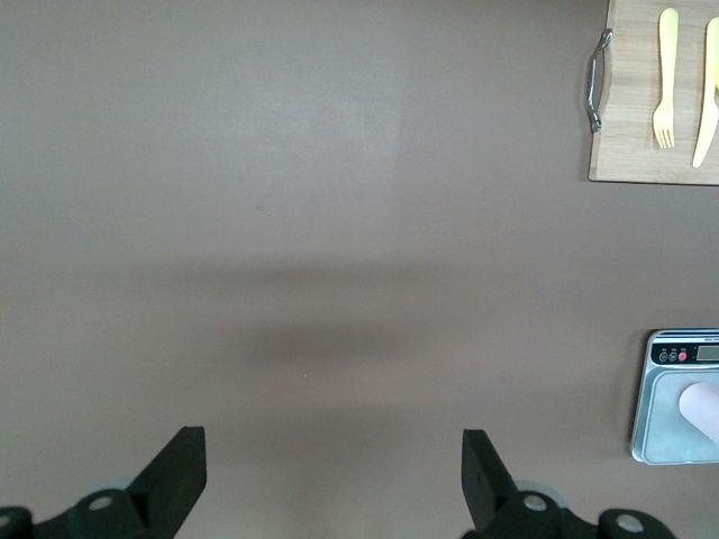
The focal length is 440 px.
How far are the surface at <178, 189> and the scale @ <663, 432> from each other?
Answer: The distance is about 726 mm.
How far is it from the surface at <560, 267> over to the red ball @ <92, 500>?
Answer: The camera can't see the red ball from here.
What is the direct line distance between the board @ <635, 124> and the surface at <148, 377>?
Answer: roughly 695 mm
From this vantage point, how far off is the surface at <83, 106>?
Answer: It's about 484 mm away.
